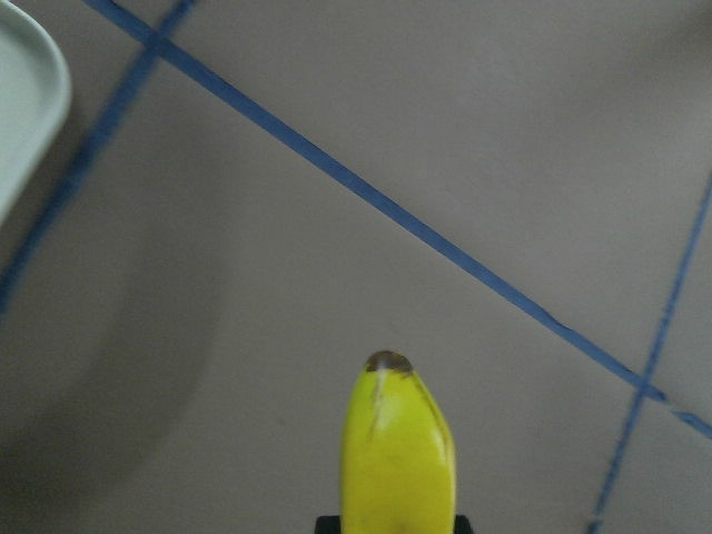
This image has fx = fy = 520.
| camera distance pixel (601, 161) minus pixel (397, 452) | 272 millimetres |
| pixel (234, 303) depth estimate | 293 millimetres |
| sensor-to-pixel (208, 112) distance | 283 millimetres |
